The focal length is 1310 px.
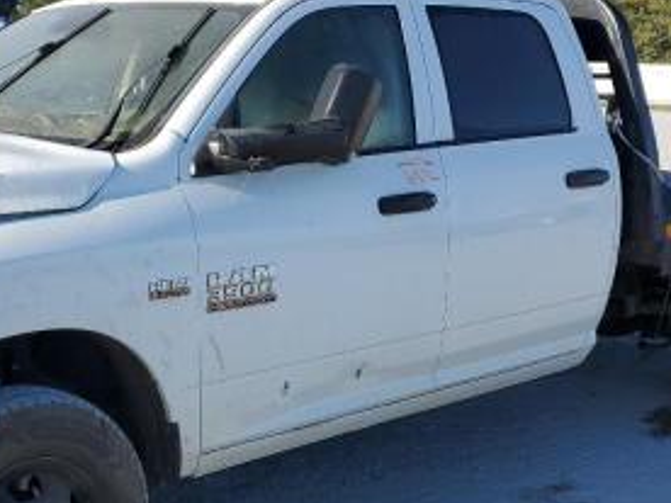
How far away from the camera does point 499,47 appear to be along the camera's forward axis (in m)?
5.38

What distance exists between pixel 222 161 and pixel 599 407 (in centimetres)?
347

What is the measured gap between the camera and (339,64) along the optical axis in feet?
14.9

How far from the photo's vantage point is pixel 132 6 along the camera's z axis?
4.92 meters

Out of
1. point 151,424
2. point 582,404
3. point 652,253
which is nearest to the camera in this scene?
point 151,424

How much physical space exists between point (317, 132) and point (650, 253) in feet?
7.41

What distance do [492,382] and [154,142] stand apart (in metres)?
1.89

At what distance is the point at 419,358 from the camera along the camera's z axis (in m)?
4.85

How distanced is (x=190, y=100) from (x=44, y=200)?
0.68 meters

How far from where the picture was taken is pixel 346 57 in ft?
15.4

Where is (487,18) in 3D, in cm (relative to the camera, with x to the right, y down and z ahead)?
(60, -94, 538)

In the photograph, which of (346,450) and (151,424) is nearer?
(151,424)

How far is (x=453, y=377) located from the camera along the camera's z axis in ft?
16.5

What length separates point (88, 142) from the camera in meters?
4.15

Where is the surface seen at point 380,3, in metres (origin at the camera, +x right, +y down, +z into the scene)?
(0.16, -0.91, 4.88)

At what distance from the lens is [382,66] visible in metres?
4.84

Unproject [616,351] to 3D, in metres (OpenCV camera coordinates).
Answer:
(1.69, 0.61, 8.14)

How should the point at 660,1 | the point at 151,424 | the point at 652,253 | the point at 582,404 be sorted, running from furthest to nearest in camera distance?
the point at 660,1, the point at 582,404, the point at 652,253, the point at 151,424

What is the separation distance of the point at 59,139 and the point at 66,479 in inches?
46.4

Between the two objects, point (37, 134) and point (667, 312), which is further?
point (667, 312)

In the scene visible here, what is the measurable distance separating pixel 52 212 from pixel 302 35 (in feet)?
4.10

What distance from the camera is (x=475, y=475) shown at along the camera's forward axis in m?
5.63
